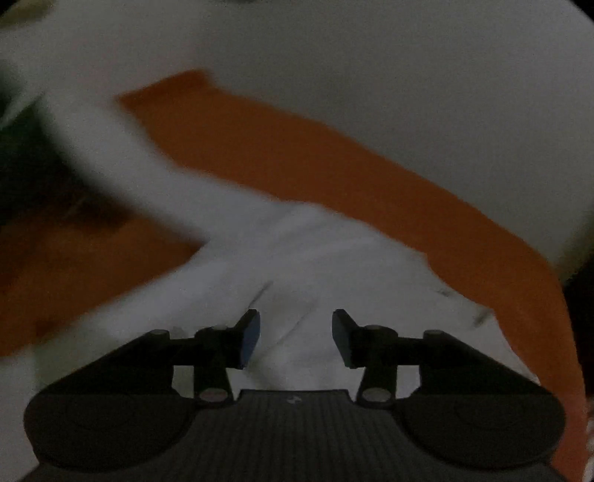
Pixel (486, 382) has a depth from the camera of 5.3cm.
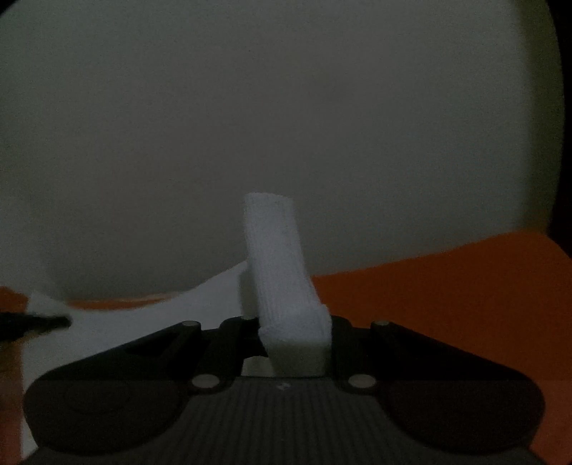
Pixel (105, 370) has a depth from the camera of 5.2cm.
